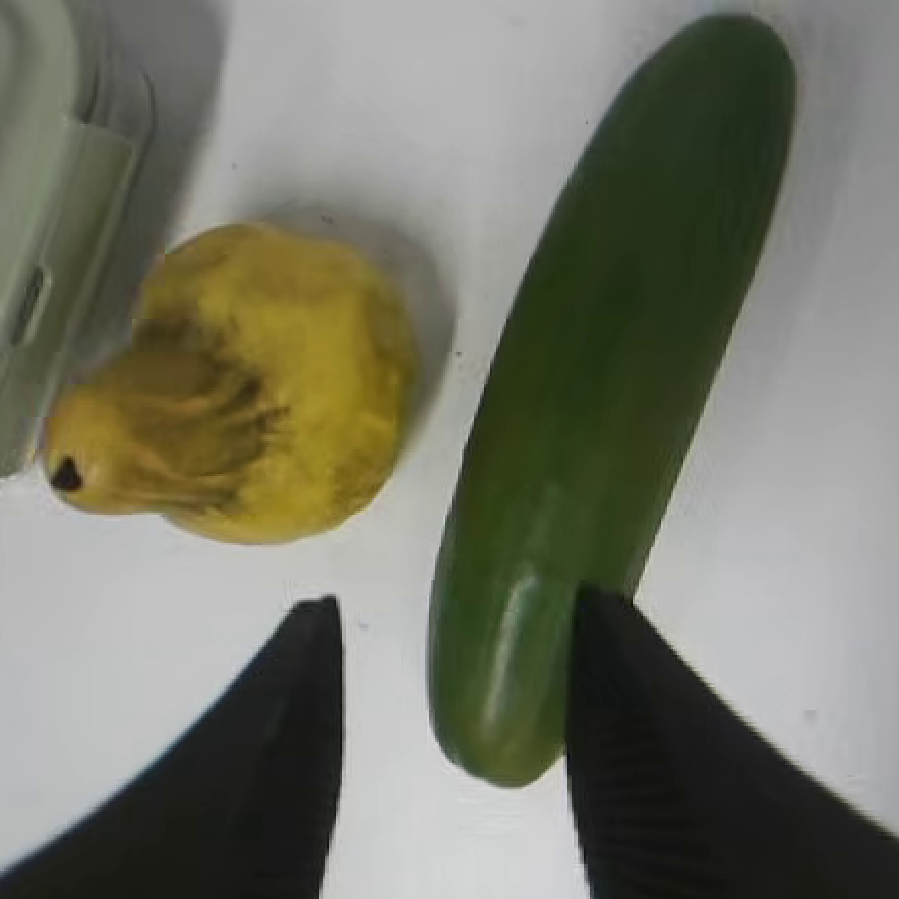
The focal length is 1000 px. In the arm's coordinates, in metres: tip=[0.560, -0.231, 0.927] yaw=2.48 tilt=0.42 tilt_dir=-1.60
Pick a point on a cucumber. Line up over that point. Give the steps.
Cucumber: pixel (601, 383)
Spot straight below the gripper: (557, 524)
Error right in the image ≈ 0.008 m
Error up in the image ≈ 0.030 m
Image right, in the arm's axes = (cos(yaw), sin(yaw)) = (cos(2.48), sin(2.48)) = (-0.789, 0.614)
Image up, in the arm's axes = (-sin(yaw), cos(yaw)) = (-0.614, -0.789)
Move = error right * image right + error up * image up = 0.008 * (-0.789, 0.614) + 0.030 * (-0.614, -0.789) = (-0.025, -0.019) m
Goal = tip + move = (0.560, -0.231) + (-0.025, -0.019) = (0.535, -0.250) m
Distance to move = sqrt((-0.025)^2 + (-0.019)^2) = 0.031 m
Lined up before the move (within 0.02 m)? 0.031 >= 0.02, so no
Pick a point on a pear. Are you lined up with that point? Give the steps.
Pear: pixel (236, 387)
Spot straight below the gripper: (557, 524)
Error right in the image ≈ -0.061 m
Error up in the image ≈ 0.030 m
Image right, in the arm's axes = (cos(yaw), sin(yaw)) = (cos(2.48), sin(2.48)) = (-0.789, 0.614)
Image up, in the arm's axes = (-sin(yaw), cos(yaw)) = (-0.614, -0.789)
Move = error right * image right + error up * image up = -0.061 * (-0.789, 0.614) + 0.030 * (-0.614, -0.789) = (0.030, -0.061) m
Goal = tip + move = (0.560, -0.231) + (0.030, -0.061) = (0.590, -0.292) m
Distance to move = sqrt(0.030^2 + (-0.061)^2) = 0.068 m
Lined up (within 0.02 m)? 0.068 >= 0.02, so no
